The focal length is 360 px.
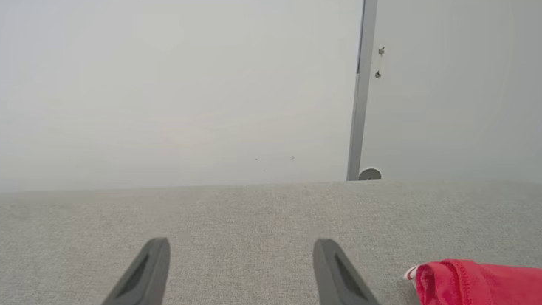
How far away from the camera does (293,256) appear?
327 mm

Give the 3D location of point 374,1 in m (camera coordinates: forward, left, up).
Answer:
(0.594, -0.156, 0.229)

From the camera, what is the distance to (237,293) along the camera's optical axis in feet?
0.938

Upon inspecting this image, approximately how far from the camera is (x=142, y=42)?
0.580 metres

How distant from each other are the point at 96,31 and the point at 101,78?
75 millimetres

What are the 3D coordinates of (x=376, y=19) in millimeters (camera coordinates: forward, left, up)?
(615, -164, 208)

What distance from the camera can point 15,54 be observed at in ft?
1.904

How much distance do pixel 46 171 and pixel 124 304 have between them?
71.8 centimetres

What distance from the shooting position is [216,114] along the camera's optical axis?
632mm

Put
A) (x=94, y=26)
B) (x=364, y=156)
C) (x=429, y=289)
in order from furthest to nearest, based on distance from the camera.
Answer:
1. (x=364, y=156)
2. (x=94, y=26)
3. (x=429, y=289)

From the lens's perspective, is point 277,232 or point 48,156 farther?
point 48,156

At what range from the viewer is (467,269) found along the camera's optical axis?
249 millimetres

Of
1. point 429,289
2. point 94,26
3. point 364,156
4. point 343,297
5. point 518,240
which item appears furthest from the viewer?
point 364,156

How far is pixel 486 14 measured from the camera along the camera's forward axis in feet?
2.034

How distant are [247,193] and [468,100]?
0.455 metres

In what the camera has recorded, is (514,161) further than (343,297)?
Yes

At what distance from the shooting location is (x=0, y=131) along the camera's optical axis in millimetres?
636

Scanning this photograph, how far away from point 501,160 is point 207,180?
0.552 m

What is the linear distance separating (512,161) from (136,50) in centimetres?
70.6

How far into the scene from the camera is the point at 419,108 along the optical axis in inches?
26.84

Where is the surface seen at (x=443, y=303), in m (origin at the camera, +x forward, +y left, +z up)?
(0.242, -0.113, -0.099)

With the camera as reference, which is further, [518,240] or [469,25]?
[469,25]

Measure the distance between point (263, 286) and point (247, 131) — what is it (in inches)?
15.05
